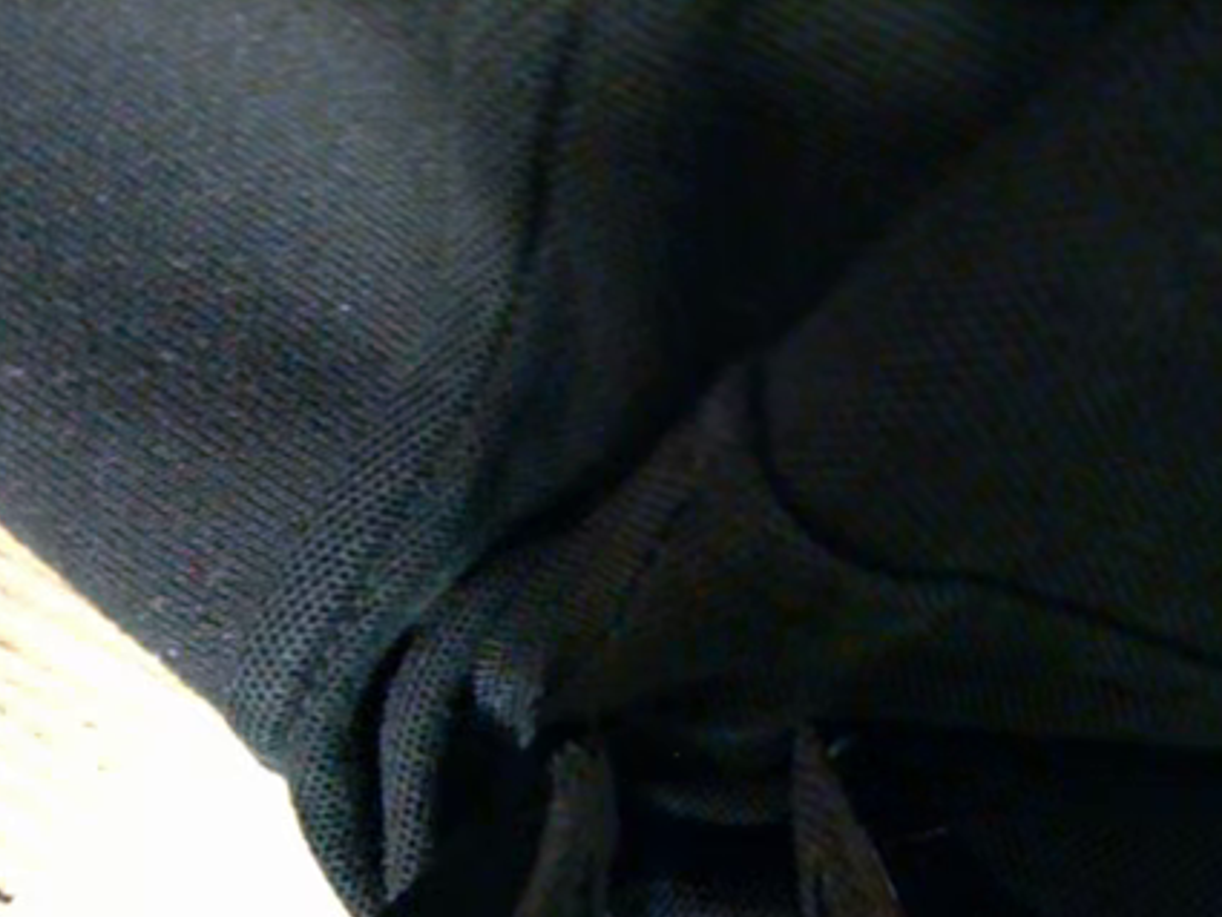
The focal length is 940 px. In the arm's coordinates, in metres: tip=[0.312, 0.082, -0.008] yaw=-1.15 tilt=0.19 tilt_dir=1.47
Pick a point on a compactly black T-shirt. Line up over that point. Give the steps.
Compactly black T-shirt: at (789, 375)
Spot straight below the gripper: (698, 730)
Offset right in the image ~ 0.008 m
Offset up in the image ~ 0.038 m
Image right, in the arm's axes = (cos(yaw), sin(yaw)) = (cos(-1.15), sin(-1.15)) = (0.408, -0.913)
Image up, in the arm's axes = (-sin(yaw), cos(yaw)) = (0.913, 0.408)
Move = offset right * image right + offset up * image up = 0.008 * (0.408, -0.913) + 0.038 * (0.913, 0.408) = (0.038, 0.008) m
Target = tip + move = (0.312, 0.082) + (0.038, 0.008) = (0.350, 0.090) m
Distance to move = sqrt(0.038**2 + 0.008**2) = 0.039 m
Lined up to begin with (within 0.02 m)? 0.039 >= 0.02, so no
